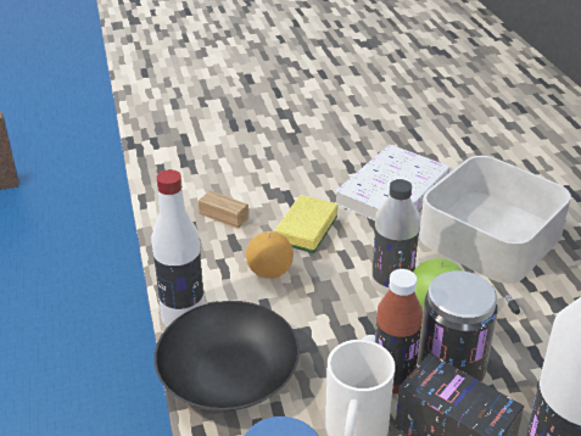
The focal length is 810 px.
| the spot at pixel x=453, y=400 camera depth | 35.7 inches |
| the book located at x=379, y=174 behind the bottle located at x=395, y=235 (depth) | 10.1 inches |
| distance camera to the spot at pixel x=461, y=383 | 36.4 inches |
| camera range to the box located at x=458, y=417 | 34.9 inches |
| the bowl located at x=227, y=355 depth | 41.4 inches |
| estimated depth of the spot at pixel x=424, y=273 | 42.5 inches |
